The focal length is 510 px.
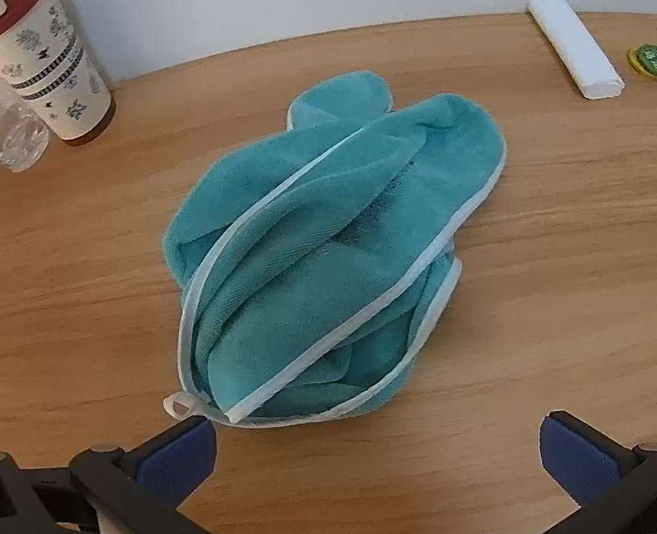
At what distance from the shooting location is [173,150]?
1.354 ft

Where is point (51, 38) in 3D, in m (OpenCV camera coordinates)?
(-0.220, -0.181, 0.334)

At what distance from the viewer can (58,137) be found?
42.9cm

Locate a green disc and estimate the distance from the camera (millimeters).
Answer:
(653,60), 368 millimeters

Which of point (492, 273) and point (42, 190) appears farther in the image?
point (42, 190)

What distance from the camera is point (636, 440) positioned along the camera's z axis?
26.6 cm

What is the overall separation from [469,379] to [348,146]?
162 millimetres

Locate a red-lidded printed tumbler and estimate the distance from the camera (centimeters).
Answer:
(41, 58), 33.7 centimeters

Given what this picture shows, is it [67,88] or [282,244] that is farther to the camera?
[67,88]

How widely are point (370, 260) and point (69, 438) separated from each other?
253 mm

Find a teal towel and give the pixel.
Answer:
(331, 251)

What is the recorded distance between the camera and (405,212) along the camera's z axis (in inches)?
11.48

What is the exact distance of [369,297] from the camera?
0.894ft

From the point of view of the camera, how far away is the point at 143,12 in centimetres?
39.4

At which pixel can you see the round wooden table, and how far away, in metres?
(625, 251), 0.315 metres

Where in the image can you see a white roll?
(575, 49)

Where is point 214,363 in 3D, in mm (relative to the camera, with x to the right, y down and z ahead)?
(-62, 52, 271)

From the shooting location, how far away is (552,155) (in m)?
0.35

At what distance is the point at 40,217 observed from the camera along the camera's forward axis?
1.359 feet

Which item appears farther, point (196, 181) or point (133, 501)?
point (196, 181)

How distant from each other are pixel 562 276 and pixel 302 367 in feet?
0.60

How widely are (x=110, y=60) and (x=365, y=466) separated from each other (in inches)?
16.55
